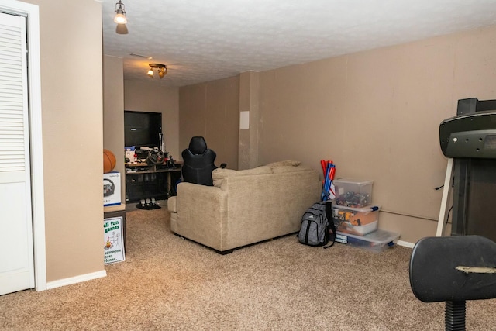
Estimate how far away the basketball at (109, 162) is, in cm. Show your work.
Opposite edges: (107, 149), (107, 173)
Physical size ≈ 25.1 cm
Apparent size = 173 - 149 = 24 px
Focal length ≈ 330 px
Distance = focal length · physical size / apparent size = 330 · 25.1 / 24 = 345.1 cm
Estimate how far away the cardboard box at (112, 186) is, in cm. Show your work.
Opposite edges: (112, 171), (112, 205)
Physical size ≈ 35.4 cm
Apparent size = 205 - 171 = 34 px
Distance = focal length · physical size / apparent size = 330 · 35.4 / 34 = 343.6 cm
